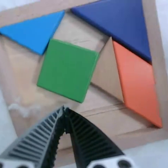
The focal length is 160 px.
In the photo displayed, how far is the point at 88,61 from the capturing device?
11.1cm

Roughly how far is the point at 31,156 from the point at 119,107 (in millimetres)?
75

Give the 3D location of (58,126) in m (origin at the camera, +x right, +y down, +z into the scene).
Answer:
(-0.018, 0.029, 0.106)

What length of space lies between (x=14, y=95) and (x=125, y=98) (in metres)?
0.083

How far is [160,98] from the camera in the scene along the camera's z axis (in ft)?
0.405

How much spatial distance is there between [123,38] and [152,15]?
2.6 centimetres

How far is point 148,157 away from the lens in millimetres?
137

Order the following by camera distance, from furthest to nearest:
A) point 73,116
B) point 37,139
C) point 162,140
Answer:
point 162,140 → point 73,116 → point 37,139

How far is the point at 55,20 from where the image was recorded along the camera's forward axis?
0.349 feet

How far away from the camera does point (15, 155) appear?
7.8 centimetres

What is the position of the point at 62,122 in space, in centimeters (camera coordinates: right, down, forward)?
(-1.6, 2.8, 11.5)

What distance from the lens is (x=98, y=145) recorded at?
87mm

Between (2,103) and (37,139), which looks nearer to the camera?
(37,139)

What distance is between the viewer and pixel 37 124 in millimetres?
99

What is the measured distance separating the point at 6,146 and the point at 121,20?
5.12 inches

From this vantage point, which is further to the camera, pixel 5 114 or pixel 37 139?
pixel 5 114

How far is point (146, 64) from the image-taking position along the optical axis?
0.389 feet

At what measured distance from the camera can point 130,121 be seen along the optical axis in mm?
129

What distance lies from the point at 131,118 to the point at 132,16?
76 millimetres

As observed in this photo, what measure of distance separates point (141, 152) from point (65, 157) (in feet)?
0.207

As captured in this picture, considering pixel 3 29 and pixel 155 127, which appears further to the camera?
pixel 155 127

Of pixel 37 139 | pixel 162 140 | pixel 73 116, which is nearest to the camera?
pixel 37 139

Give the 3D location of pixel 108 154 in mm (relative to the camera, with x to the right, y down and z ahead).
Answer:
(12, 36, 81)
